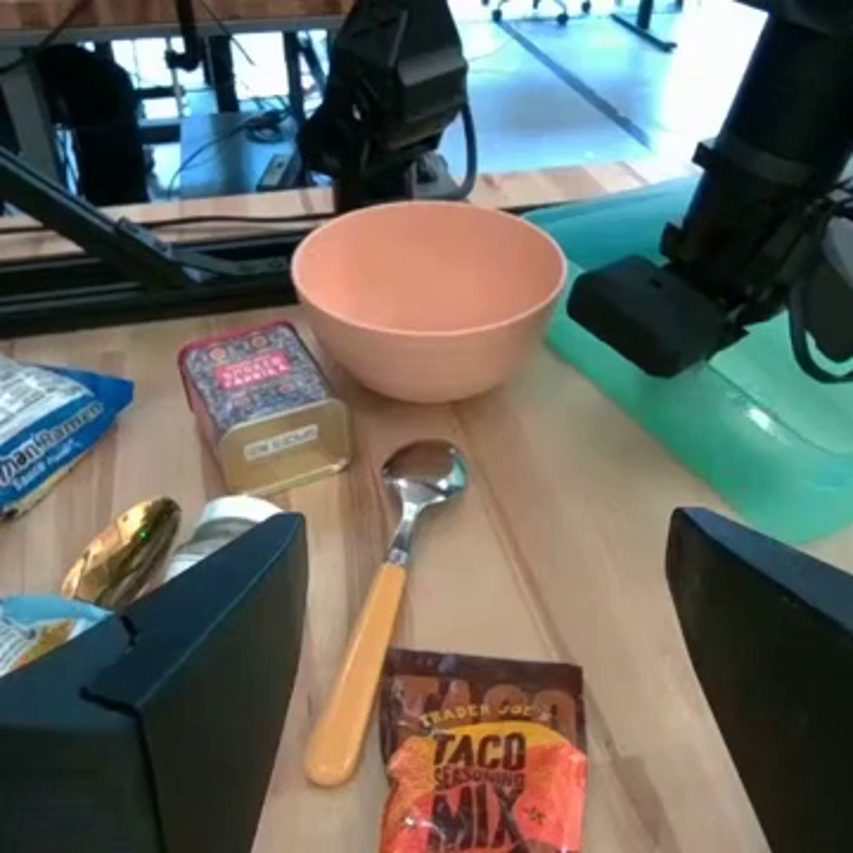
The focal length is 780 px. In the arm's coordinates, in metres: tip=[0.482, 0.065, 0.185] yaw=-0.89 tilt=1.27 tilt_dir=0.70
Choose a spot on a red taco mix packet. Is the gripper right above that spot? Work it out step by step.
Red taco mix packet: pixel (479, 714)
Spot straight below the gripper: below the image
Gap right in the image ≈ -0.003 m
Gap up in the image ≈ 0.089 m
Image right, in the arm's axes = (cos(yaw), sin(yaw)) = (cos(-0.89), sin(-0.89)) = (0.629, -0.777)
Image up, in the arm's axes = (-sin(yaw), cos(yaw)) = (0.777, 0.629)
Move = gap right · image right + gap up · image up = -0.003 · (0.629, -0.777) + 0.089 · (0.777, 0.629) = (0.067, 0.058) m
Goal = tip + move = (0.482, 0.065) + (0.067, 0.058) = (0.549, 0.123) m
Length of the move = √(0.067² + 0.058²) = 0.089 m
Lined up (within 0.02 m)? 0.089 ≥ 0.02, so no
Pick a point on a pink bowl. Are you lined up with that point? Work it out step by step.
Pink bowl: pixel (427, 276)
Spot straight below the gripper: below the image
Gap right in the image ≈ -0.023 m
Gap up in the image ≈ 0.366 m
Image right, in the arm's axes = (cos(yaw), sin(yaw)) = (cos(-0.89), sin(-0.89)) = (0.629, -0.777)
Image up, in the arm's axes = (-sin(yaw), cos(yaw)) = (0.777, 0.629)
Move = gap right · image right + gap up · image up = -0.023 · (0.629, -0.777) + 0.366 · (0.777, 0.629) = (0.270, 0.248) m
Goal = tip + move = (0.482, 0.065) + (0.270, 0.248) = (0.752, 0.313) m
Length of the move = √(0.270² + 0.248²) = 0.367 m
Lined up (within 0.02 m)? 0.367 ≥ 0.02, so no
